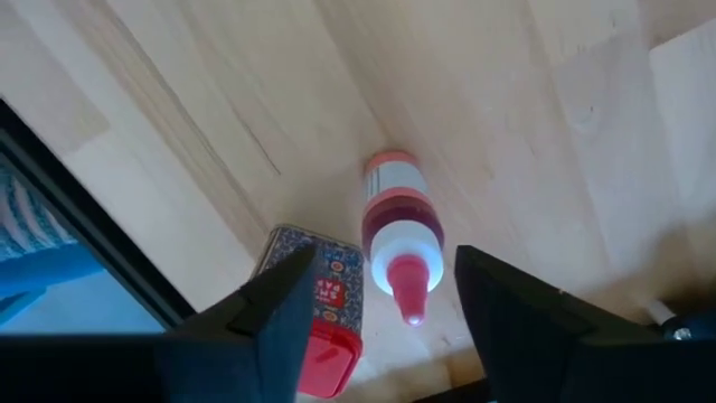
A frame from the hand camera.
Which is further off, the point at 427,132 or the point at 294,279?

The point at 427,132 lies farther out.

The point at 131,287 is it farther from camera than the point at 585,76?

yes

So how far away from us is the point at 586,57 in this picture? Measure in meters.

Approximately 0.189 metres.

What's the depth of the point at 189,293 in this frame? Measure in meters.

It's about 0.268 metres away.

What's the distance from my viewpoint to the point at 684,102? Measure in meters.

About 0.196 metres from the camera.

